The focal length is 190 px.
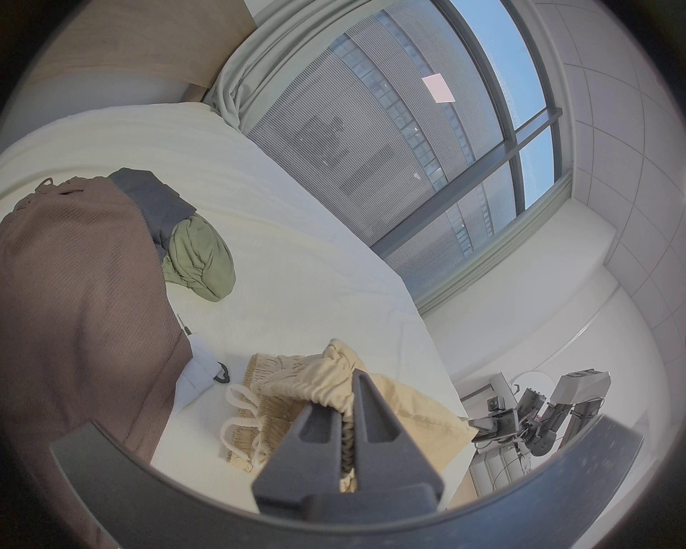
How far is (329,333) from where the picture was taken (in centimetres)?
39.7

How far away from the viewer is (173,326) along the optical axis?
0.489 ft

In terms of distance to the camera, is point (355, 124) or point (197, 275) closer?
point (197, 275)

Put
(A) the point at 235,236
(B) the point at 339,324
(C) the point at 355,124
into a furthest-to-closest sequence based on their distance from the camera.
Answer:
(C) the point at 355,124 → (B) the point at 339,324 → (A) the point at 235,236

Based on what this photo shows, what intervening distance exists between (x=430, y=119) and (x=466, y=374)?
2.502m

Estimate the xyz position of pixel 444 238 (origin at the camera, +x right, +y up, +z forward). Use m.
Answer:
(0.961, 0.342, 1.588)

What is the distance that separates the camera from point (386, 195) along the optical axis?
1.327 m

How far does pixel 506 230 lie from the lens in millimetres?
1458

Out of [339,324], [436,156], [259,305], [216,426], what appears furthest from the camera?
[436,156]

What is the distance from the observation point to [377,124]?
964 millimetres

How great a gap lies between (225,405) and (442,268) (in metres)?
2.104

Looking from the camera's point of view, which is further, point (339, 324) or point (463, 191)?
point (463, 191)

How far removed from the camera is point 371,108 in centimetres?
88.6

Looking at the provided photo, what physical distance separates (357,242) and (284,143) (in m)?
0.775

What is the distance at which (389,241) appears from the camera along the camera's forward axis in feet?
4.915

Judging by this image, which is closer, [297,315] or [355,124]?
[297,315]

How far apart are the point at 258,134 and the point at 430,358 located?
63.44 inches

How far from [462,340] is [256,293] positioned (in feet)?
7.145

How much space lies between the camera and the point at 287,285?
0.383 m

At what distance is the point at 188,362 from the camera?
0.492 ft

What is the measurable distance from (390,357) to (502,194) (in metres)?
1.933

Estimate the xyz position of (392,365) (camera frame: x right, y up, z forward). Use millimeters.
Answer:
(154, -278, 520)

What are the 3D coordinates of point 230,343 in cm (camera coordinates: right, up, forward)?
(-14.8, -9.1, 21.4)
